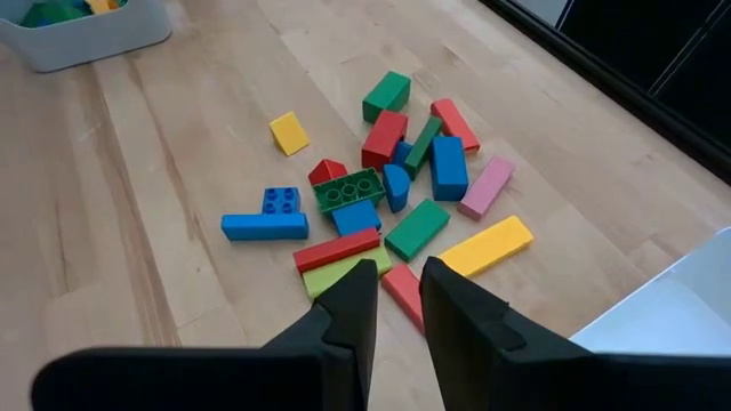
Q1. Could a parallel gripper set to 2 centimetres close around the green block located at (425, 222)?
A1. no

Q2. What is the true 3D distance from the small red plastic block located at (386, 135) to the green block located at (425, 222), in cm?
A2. 10.1 centimetres

